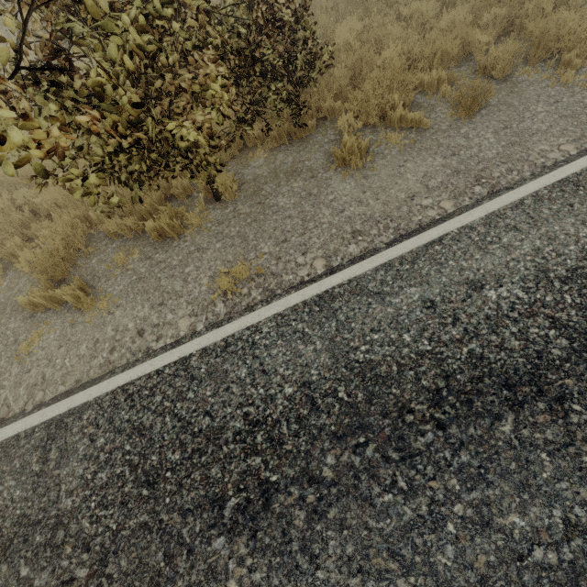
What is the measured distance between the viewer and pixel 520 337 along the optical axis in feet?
9.36

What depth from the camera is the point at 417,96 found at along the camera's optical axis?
5.59 meters

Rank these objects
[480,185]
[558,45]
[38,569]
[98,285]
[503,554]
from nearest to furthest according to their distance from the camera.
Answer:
[503,554] < [38,569] < [480,185] < [98,285] < [558,45]

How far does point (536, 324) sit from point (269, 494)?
300 cm

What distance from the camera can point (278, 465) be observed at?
8.81 ft

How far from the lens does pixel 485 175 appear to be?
427 cm

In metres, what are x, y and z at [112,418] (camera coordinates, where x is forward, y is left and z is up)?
(3.28, 2.02, -1.40)

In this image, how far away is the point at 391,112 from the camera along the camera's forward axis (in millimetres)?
5051

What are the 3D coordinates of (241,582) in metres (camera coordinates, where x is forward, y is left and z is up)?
(2.30, 0.41, -2.27)

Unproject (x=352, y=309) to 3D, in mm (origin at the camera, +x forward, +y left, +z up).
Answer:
(3393, -684, -186)

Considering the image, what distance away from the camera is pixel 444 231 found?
3729mm

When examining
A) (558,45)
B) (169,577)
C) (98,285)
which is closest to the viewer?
(169,577)

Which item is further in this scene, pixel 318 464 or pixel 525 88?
pixel 525 88

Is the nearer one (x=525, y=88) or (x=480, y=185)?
(x=480, y=185)

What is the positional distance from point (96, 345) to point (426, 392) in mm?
4180

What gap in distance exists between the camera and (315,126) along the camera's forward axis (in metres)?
5.61

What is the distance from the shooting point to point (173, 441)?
3.00 m

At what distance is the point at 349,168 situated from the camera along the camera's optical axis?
4.91m

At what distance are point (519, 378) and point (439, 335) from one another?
0.74 metres

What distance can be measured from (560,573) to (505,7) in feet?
29.0

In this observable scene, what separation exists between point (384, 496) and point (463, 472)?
668mm

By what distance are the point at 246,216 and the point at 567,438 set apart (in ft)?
14.9

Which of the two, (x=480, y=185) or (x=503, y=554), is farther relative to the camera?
(x=480, y=185)
